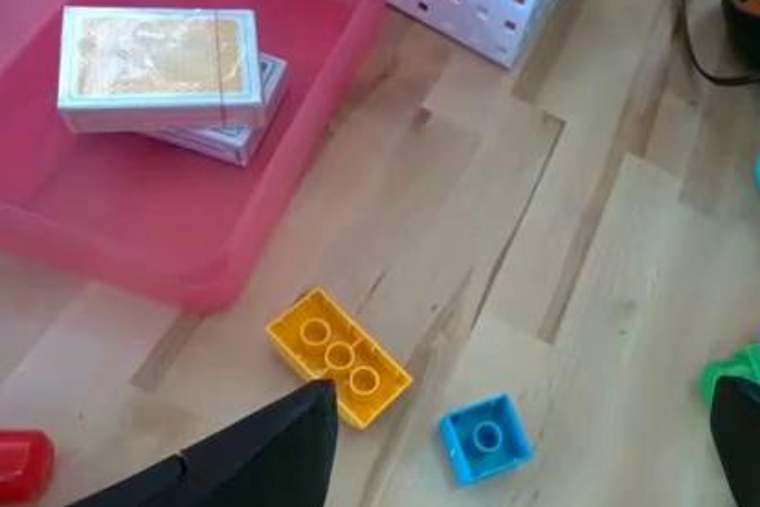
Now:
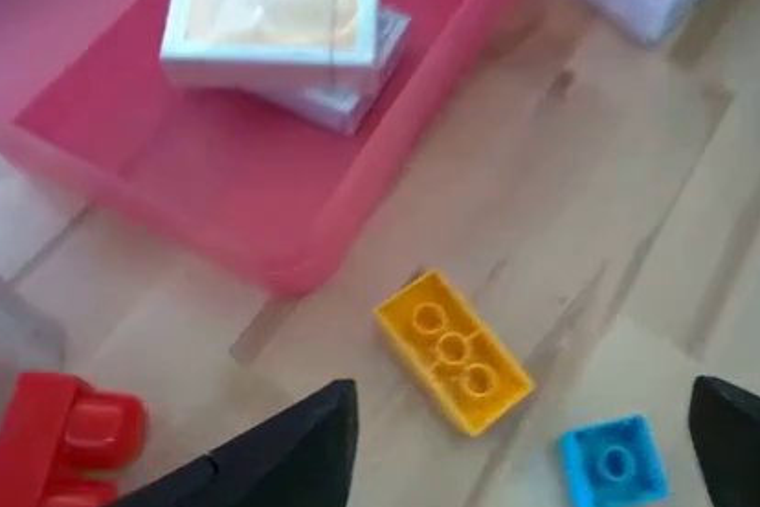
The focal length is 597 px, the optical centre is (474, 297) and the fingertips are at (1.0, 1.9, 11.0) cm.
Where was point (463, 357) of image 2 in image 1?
[349, 362]
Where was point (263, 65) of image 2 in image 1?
[157, 109]
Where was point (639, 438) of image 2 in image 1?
[506, 413]
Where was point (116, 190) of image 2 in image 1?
[20, 226]
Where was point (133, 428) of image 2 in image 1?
[40, 462]
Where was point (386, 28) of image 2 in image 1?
[267, 70]
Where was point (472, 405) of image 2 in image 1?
[360, 402]
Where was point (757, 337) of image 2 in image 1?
[601, 321]
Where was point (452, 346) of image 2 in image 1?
[338, 353]
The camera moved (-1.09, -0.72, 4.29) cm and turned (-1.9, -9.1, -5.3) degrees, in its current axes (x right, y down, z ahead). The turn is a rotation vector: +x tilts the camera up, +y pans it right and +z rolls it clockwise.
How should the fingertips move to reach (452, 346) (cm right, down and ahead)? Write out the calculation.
Same point in image 1: (338, 353)
Lens distortion: small
Corrected for the turn = (338, 353) rotated by (1.9, 9.1, 5.3) degrees = (432, 324)
Shift in y = 324 - 346 = -22 px
Pixels from centre = 324 - 297 = 27 px
Depth = (focal length × move down - pixels from centre × move ahead) / shift = (597 × (-0.72) - 27 × 4.29) / (-22) = (-429.84 - 115.83) / (-22) = -545.67 / (-22) = 24.8 cm
Right of the camera = (x - centre x) × depth / focal length = (452 - 474) × 24.8 / 597 = -0.9 cm
Down from the camera = (y - centre y) × depth / focal length = (346 - 297) × 24.8 / 597 = 2.0 cm
From the fingertips = (right, down, depth) - fingertips = (-0.9, 2.0, 24.8) - (1.0, 1.9, 11.0) = (-1.9, 0.1, 13.8) cm
Would closing now pinch that exact spot? no
